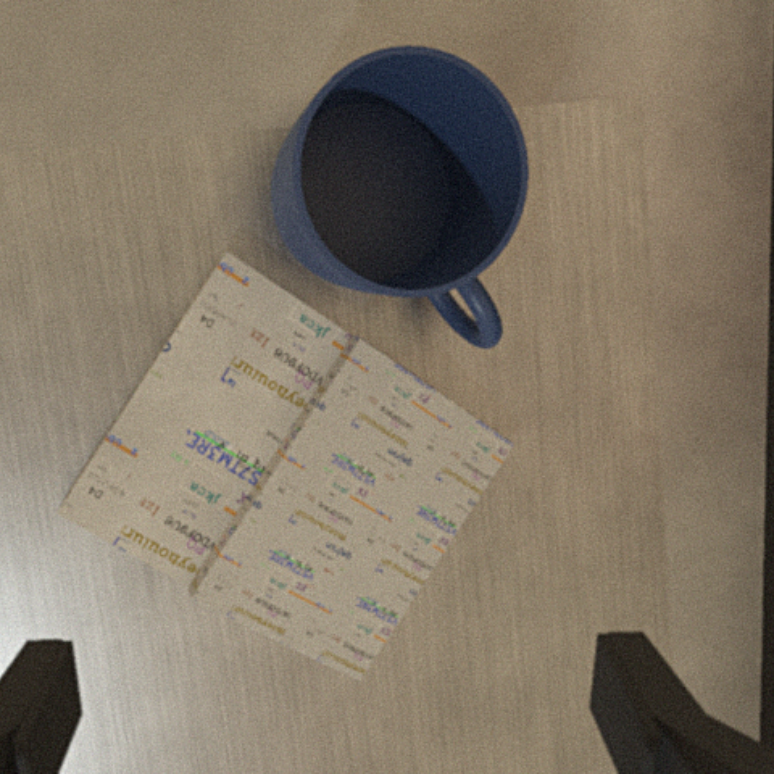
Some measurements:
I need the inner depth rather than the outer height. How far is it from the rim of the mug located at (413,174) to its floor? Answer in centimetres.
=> 7.7 centimetres
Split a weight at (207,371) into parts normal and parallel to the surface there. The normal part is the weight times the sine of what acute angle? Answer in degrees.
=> 90°
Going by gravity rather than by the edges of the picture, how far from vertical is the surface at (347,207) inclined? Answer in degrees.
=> 90°
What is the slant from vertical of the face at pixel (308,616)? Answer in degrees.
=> 82°
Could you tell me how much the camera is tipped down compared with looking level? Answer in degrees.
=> 73°
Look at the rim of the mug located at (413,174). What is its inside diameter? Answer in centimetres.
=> 8.7 centimetres
